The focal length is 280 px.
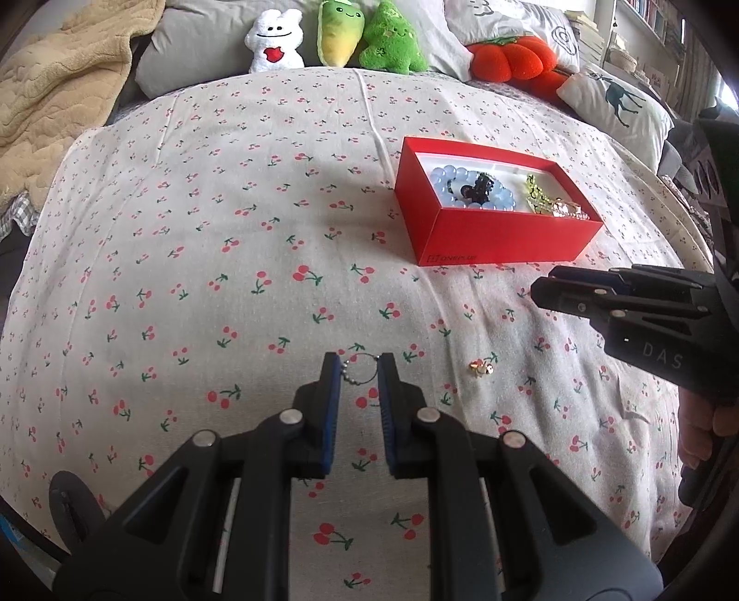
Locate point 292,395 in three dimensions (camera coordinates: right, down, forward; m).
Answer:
(-0.033, 0.054, 0.138)

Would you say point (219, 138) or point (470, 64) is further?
point (470, 64)

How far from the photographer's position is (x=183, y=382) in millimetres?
133

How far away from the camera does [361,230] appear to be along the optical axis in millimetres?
210

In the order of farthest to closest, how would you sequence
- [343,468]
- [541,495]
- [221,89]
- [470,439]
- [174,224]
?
[221,89] → [174,224] → [343,468] → [470,439] → [541,495]

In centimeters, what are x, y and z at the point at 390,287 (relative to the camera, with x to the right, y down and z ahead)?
(2.1, -0.2, 18.1)

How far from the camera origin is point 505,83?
24.26 inches

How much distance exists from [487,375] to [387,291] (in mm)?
82

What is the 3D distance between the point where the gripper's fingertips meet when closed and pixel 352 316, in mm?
42

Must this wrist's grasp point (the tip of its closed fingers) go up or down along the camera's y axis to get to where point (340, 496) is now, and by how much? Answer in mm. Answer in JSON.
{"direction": "down", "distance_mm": 63}

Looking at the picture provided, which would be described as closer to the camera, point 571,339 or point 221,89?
point 571,339

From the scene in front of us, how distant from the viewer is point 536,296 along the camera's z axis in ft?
0.478

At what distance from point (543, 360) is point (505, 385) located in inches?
1.51

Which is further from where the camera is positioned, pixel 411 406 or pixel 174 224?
pixel 174 224

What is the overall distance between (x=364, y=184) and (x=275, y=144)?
0.393 ft

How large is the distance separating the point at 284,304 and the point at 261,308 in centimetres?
1.5

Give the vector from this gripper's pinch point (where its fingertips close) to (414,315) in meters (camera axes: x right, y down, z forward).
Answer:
(0.035, -0.020, 0.040)

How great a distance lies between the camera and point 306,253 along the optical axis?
189 mm

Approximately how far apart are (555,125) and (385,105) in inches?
14.88

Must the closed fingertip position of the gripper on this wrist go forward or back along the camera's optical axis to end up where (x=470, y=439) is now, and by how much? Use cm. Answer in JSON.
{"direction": "back", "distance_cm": 6.4}

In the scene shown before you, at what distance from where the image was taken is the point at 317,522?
0.100 metres

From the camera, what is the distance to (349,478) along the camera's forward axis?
0.379 ft

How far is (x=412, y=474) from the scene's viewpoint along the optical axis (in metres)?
0.062

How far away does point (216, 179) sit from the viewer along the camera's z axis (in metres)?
0.239

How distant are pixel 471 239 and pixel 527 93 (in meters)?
0.850

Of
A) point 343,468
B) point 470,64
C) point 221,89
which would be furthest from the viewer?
point 470,64

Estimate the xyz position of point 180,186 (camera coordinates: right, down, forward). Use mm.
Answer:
(-181, -107, 237)
